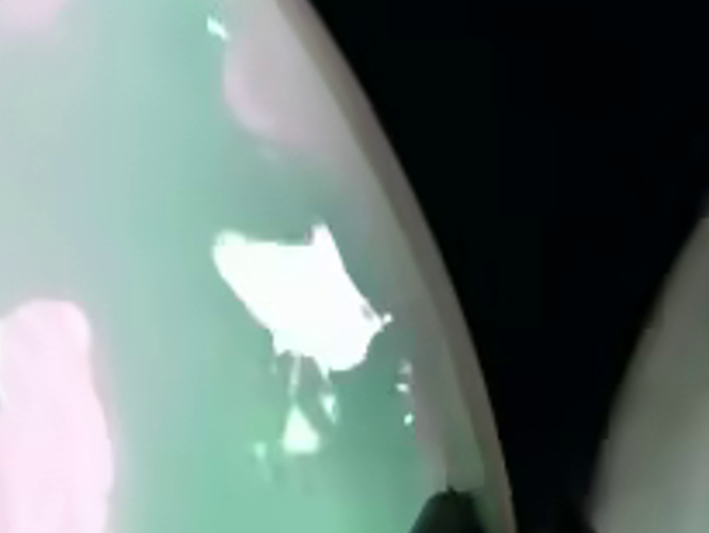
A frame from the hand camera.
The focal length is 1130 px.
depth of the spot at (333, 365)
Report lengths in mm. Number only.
107

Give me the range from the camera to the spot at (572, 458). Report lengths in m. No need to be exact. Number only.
0.11

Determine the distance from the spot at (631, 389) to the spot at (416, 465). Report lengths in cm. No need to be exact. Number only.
2

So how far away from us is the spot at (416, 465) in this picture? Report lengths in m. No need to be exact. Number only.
0.11

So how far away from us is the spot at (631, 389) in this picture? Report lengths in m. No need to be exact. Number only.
0.10

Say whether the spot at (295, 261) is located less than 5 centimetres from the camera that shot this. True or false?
false

